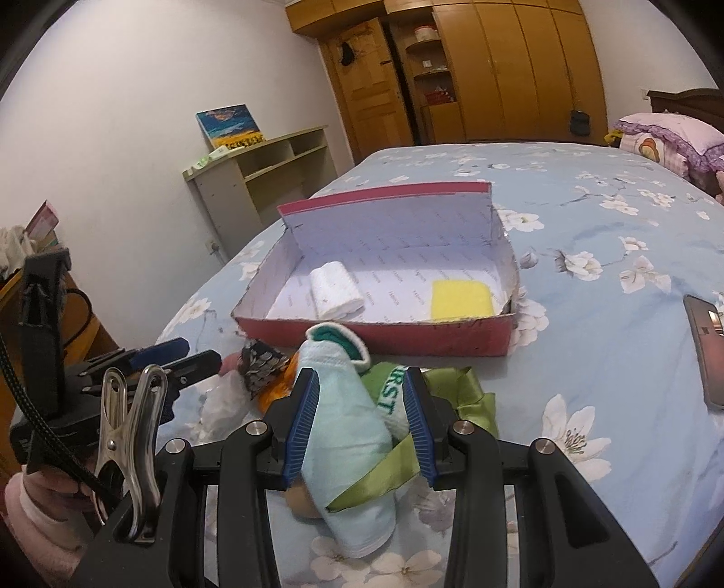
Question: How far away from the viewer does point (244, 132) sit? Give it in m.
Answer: 1.553 m

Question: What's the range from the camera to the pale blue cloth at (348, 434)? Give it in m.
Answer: 0.141 m

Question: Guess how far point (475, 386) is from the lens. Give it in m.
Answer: 0.179 m

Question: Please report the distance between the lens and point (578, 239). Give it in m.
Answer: 0.296 m

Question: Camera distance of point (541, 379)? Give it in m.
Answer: 0.182 m

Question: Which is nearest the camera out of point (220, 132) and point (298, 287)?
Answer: Point (298, 287)

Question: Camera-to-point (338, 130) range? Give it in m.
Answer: 2.924 m

